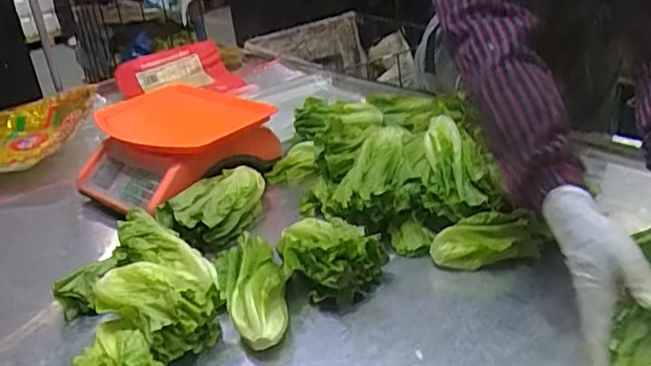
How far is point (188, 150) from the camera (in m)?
1.021
